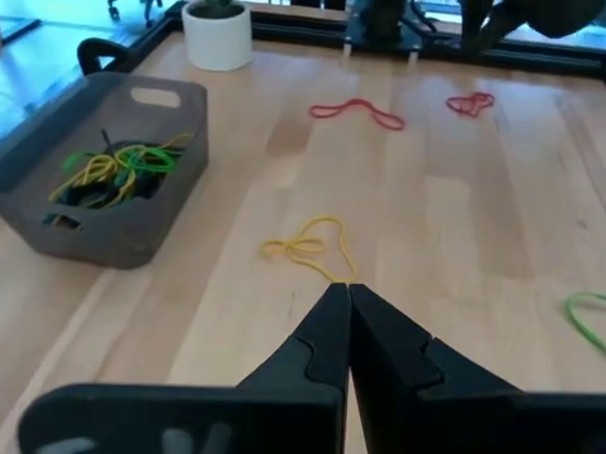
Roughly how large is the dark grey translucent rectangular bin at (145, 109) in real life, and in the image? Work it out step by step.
Actual span ≈ 22.0 cm
Edges: (29, 245), (195, 84)
Apparent span = sqrt((195 - 29)^2 + (245 - 84)^2) = 231 px
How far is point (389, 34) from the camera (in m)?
0.660
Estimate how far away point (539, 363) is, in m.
0.309
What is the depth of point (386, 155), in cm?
48.5
